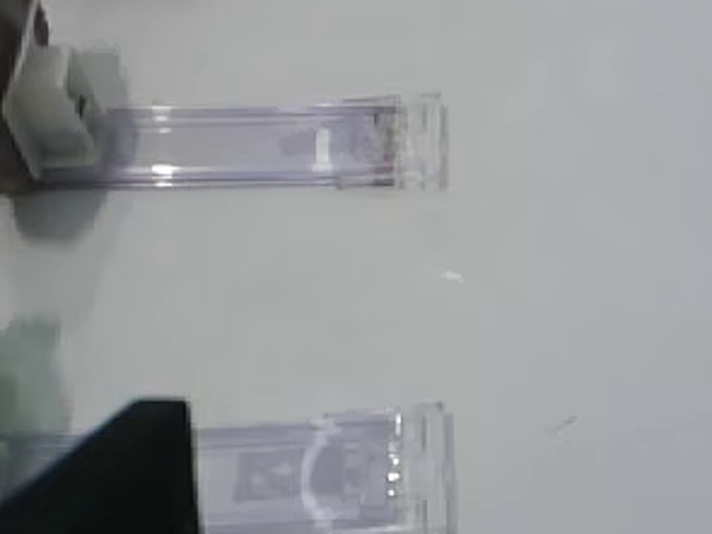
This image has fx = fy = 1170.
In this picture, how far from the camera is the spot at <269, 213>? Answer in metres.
It's roughly 0.404m from the lens.
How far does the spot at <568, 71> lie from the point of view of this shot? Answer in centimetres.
I'd estimate 43.3cm.
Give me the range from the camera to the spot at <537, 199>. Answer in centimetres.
Around 40.0cm.
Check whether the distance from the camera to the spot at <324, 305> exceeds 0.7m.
No.
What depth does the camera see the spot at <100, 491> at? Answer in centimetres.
9.9cm or so.
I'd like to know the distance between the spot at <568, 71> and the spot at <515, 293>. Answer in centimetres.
Around 10.3cm.
